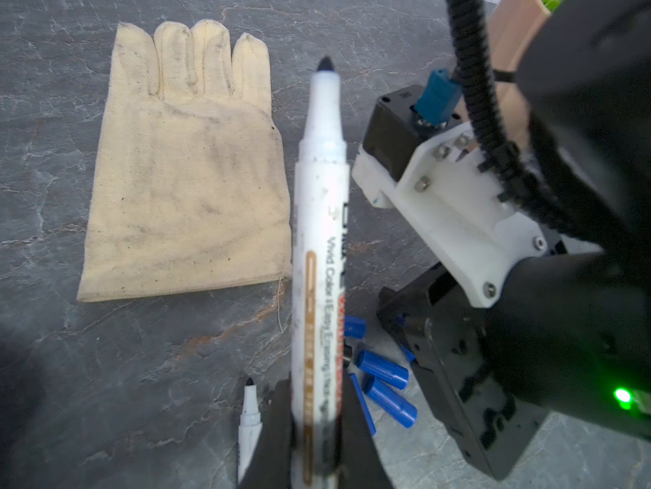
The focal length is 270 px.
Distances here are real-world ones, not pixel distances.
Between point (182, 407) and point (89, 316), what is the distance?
0.08 metres

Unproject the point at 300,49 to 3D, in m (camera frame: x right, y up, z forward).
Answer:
(-0.029, 0.204, 0.304)

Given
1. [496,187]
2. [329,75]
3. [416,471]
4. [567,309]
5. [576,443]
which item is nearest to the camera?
[329,75]

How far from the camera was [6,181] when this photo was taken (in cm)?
16.8

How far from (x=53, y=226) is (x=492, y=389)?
0.845 feet

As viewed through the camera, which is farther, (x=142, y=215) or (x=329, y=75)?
(x=142, y=215)

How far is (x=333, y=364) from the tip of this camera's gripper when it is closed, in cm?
4.2

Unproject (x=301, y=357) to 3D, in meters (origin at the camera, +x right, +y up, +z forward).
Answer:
(-0.006, -0.023, 0.061)

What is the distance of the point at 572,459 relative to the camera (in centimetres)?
22.5

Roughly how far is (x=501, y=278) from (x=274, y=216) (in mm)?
146

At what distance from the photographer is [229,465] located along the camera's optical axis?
6.11 inches

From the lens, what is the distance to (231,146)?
21.7 centimetres

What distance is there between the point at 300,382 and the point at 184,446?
13.9 cm

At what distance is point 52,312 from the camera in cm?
15.2

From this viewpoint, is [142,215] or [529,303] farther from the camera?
[142,215]

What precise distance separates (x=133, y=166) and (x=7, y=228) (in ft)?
0.26

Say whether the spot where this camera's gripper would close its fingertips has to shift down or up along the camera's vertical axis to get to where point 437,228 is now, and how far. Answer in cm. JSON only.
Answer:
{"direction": "up", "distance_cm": 5.6}

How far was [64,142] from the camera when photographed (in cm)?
18.8

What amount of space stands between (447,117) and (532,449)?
240mm

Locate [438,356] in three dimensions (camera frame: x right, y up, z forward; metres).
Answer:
(0.041, -0.039, 0.105)

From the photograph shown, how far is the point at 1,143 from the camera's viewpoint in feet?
0.57

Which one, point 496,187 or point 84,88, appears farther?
point 84,88

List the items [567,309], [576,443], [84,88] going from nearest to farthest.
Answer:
[567,309] < [84,88] < [576,443]

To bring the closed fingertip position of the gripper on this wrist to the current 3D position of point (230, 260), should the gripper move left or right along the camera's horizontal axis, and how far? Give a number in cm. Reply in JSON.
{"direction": "left", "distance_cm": 6.0}

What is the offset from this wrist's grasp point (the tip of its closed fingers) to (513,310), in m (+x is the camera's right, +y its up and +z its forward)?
(0.077, 0.027, 0.014)

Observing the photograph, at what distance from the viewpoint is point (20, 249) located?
158mm

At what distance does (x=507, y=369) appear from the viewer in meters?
0.11
